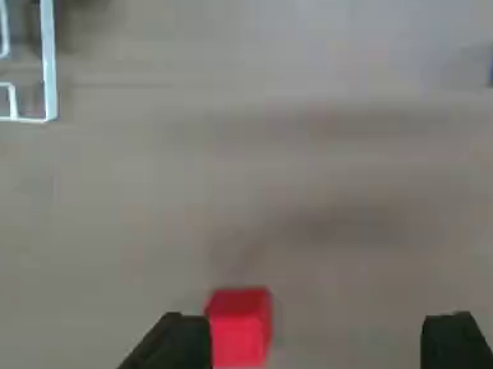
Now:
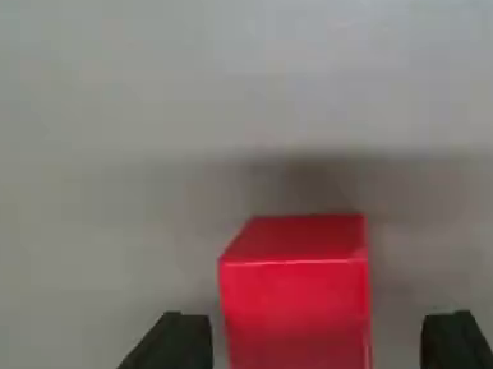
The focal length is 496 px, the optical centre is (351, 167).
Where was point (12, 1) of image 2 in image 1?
[105, 199]
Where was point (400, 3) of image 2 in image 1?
[280, 200]
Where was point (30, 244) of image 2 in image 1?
[113, 302]
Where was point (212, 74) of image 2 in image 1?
[197, 229]
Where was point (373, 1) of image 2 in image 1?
[268, 199]
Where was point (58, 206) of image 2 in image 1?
[126, 285]
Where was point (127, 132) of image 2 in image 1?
[158, 253]
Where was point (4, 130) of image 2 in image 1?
[101, 253]
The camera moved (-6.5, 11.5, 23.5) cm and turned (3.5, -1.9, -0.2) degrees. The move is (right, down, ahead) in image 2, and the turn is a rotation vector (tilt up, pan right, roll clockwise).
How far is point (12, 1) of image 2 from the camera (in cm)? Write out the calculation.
Match in image 1: (105, 199)
Lens distortion: small
Corrected for the turn = (105, 199) rotated by (-3.5, 1.9, 0.2) degrees = (124, 228)
Parallax in y = 228 − 1 = 227 px
Pixels from centre = 228 − 167 = 61 px
Depth = (focal length × move down − pixels from centre × move ahead) / parallax = (496 × 11.5 − 61 × 23.5) / 227 = (5704 − 1433.5) / 227 = 4270.5 / 227 = 18.8 cm
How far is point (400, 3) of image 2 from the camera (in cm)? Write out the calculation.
Match in image 1: (280, 200)
Lens distortion: small
Corrected for the turn = (280, 200) rotated by (-3.5, 1.9, 0.2) degrees = (296, 230)
Parallax in y = 230 − 3 = 227 px
Pixels from centre = 230 − 167 = 63 px
Depth = (focal length × move down − pixels from centre × move ahead) / parallax = (496 × 11.5 − 63 × 23.5) / 227 = (5704 − 1480.5) / 227 = 4223.5 / 227 = 18.6 cm
